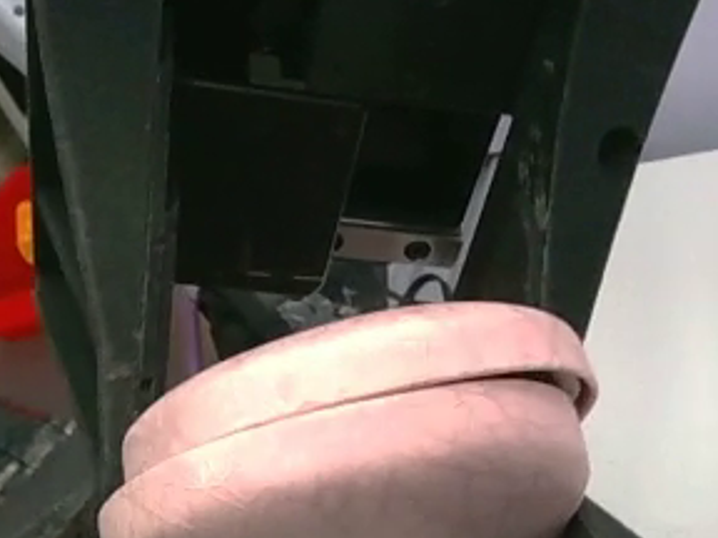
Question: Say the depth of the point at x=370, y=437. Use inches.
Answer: The camera is 4.4 in from the point at x=370, y=437.

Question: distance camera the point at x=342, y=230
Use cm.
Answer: About 21.4 cm from the camera.

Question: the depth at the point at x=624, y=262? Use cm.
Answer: Its depth is about 59.4 cm.

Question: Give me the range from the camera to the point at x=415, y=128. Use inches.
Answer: Roughly 8.2 in.

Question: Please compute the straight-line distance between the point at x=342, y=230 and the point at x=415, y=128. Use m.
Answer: About 0.026 m, straight-line.

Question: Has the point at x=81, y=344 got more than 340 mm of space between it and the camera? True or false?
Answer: False.

